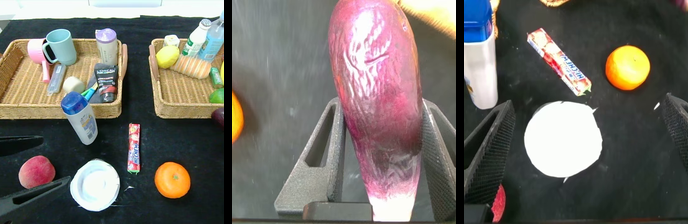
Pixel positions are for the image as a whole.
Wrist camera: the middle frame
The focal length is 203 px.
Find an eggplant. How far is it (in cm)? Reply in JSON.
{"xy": [377, 93], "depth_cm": 8.9}
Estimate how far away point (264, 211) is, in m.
0.226
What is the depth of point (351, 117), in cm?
9.8
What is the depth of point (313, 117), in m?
0.207
